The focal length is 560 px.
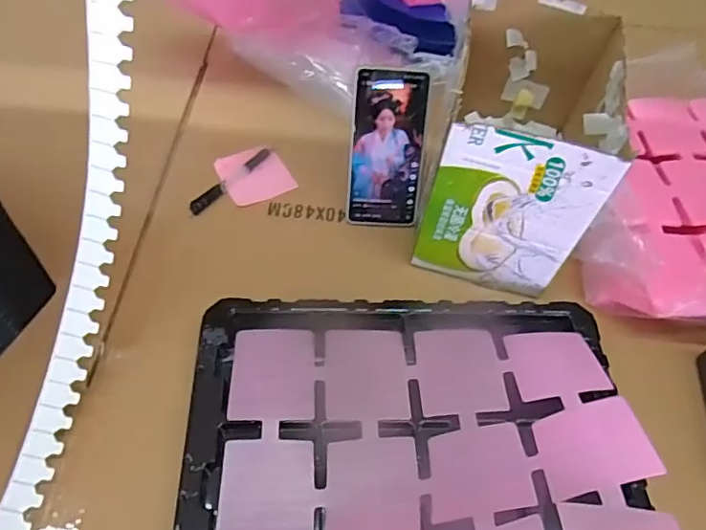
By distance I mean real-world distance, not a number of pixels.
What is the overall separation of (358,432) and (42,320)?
32.1cm

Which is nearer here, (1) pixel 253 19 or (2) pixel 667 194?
(2) pixel 667 194

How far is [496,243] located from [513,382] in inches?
5.22

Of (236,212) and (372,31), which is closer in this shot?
(236,212)

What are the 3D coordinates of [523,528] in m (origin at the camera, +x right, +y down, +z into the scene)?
(0.105, 0.162, 0.347)

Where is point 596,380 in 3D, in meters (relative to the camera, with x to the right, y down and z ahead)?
(0.198, 0.094, 0.458)

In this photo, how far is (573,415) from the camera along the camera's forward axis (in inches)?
16.91

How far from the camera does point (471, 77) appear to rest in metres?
0.604

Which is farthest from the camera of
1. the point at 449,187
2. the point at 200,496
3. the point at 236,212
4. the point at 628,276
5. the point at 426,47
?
the point at 426,47

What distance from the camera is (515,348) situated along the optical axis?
1.668 ft

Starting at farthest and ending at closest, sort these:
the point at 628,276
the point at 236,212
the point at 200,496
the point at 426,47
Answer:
the point at 426,47 > the point at 236,212 > the point at 628,276 > the point at 200,496

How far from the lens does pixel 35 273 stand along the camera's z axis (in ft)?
1.733

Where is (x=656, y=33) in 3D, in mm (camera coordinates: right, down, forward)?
(518, -396, 962)

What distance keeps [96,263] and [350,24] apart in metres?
0.465

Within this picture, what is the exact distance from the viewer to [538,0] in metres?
0.522

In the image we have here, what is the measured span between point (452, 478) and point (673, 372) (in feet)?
0.974

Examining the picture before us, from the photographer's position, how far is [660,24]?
3.126 ft

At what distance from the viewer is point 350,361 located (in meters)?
0.511

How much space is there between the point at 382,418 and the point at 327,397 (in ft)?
0.165

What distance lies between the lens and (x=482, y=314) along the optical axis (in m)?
0.541

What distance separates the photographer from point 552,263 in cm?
53.8

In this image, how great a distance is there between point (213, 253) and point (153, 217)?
3.39 inches

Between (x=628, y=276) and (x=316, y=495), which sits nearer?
(x=316, y=495)
